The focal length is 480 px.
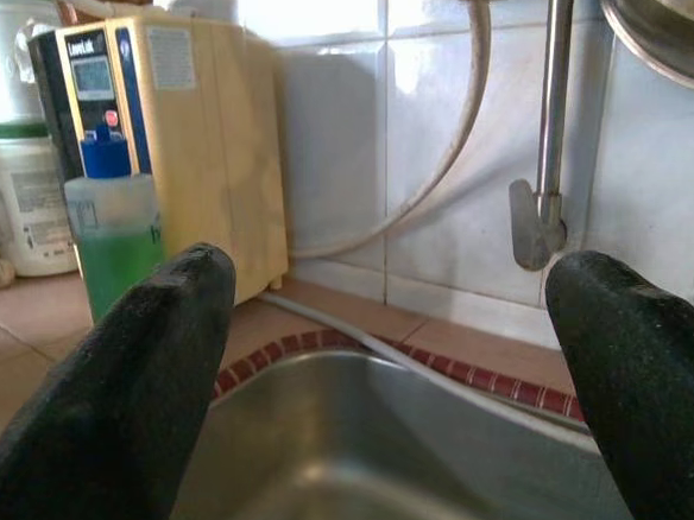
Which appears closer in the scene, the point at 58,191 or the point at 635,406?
the point at 635,406

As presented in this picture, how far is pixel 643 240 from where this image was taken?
0.366 meters

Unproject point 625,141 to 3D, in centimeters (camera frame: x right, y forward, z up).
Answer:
(21.0, 35.3, 8.9)

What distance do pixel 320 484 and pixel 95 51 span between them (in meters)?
0.448

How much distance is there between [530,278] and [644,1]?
0.228 m

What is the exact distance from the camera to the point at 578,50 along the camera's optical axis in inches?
13.88

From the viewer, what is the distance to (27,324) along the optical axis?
1.672ft

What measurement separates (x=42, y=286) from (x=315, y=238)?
35.7 centimetres

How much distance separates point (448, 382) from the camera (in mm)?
399

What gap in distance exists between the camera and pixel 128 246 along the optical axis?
343 mm

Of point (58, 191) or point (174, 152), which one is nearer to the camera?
point (174, 152)

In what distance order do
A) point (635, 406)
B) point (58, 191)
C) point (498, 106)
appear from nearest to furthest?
point (635, 406) < point (498, 106) < point (58, 191)

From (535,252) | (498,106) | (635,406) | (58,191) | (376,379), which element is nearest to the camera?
(635,406)

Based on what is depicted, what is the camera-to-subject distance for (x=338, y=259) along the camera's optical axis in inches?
21.80

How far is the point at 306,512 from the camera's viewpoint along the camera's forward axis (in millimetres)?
459

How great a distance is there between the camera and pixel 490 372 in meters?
0.408

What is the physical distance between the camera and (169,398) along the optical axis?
0.068 metres

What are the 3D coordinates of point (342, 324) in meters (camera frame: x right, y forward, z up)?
(-0.004, 0.474, -0.063)

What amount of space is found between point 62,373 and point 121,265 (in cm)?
31.1

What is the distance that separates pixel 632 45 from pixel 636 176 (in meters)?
0.094

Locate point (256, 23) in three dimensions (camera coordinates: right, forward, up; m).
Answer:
(-0.102, 0.529, 0.267)

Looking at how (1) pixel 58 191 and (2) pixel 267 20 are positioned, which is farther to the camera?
(1) pixel 58 191

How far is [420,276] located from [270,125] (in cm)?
22.3
